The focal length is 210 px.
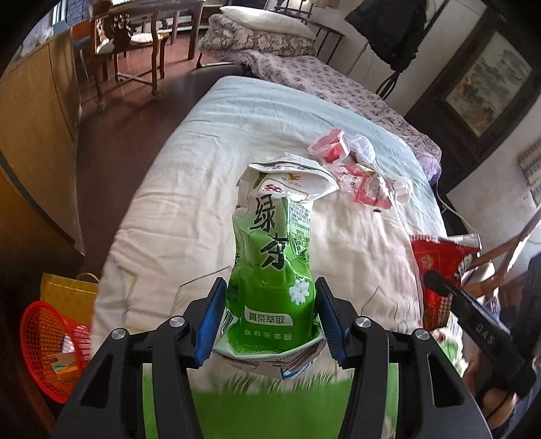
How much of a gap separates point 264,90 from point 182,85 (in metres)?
1.258

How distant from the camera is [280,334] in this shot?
0.290 ft

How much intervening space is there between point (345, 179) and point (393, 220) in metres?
0.094

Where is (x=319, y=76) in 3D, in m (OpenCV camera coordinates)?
(0.307, -0.984, 1.044)

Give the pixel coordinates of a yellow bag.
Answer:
[64, 294]

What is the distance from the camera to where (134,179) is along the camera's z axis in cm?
72.3

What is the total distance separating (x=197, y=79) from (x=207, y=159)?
1.513m

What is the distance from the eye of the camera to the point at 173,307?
127 millimetres

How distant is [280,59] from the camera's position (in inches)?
38.83

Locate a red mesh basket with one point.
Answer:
[51,341]

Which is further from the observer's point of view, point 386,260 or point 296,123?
point 296,123

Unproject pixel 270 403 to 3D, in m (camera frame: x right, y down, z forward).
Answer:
(-0.001, 0.113, 0.100)

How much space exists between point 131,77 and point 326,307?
163.0 centimetres

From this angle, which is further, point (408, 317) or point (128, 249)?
point (408, 317)

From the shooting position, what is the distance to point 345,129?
32.3cm

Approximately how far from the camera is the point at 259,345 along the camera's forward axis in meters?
0.089

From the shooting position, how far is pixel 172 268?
146 mm

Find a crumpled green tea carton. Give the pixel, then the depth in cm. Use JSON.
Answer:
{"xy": [274, 250], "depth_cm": 9.1}

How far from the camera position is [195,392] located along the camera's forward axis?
0.304 feet

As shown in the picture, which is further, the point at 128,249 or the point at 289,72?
the point at 289,72

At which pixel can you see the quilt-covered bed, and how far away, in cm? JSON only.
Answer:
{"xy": [189, 189], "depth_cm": 18.9}
